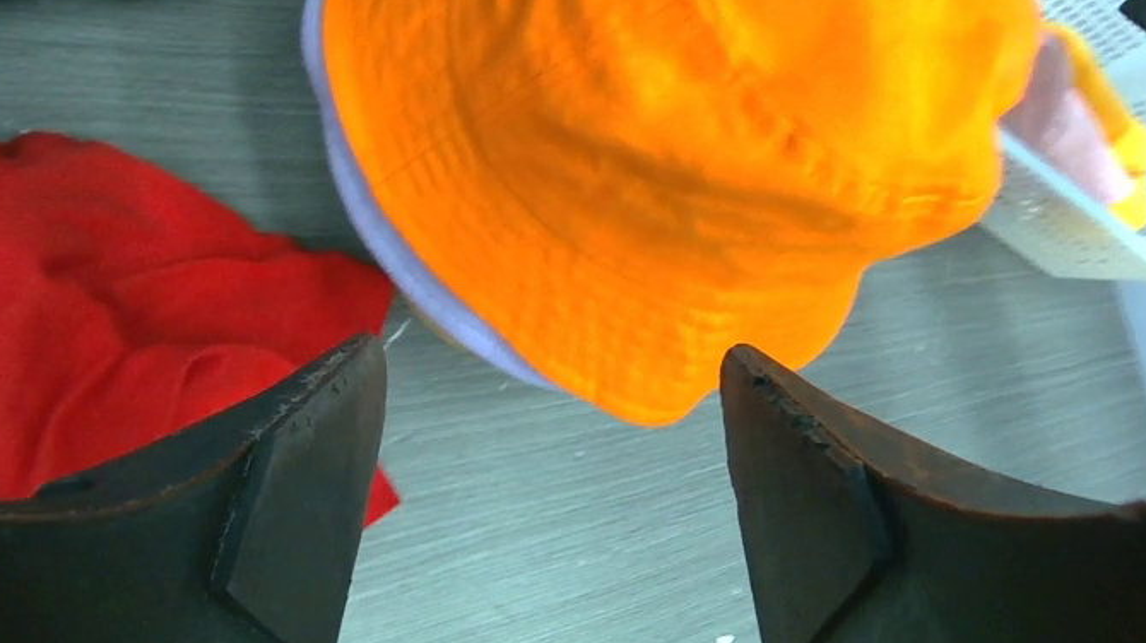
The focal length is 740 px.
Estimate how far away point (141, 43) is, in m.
0.332
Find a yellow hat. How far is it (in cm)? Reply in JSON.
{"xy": [679, 58], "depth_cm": 17.8}
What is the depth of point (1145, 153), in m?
0.489
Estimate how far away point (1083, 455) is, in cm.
58.4
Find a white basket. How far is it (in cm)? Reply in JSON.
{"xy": [1047, 221], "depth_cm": 53.0}
